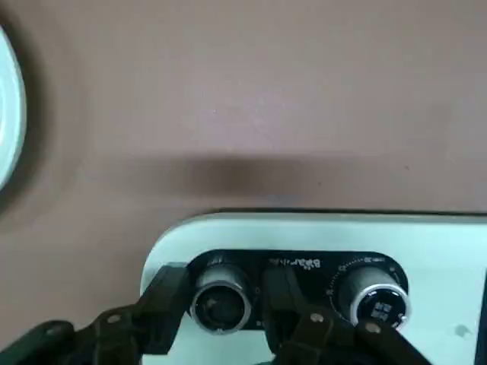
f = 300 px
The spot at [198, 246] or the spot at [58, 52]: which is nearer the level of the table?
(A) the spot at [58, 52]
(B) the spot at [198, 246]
A
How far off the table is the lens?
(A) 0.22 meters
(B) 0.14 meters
A
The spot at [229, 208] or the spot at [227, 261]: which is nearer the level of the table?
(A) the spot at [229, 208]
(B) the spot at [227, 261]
A
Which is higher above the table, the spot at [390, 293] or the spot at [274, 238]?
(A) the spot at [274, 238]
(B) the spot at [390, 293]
B
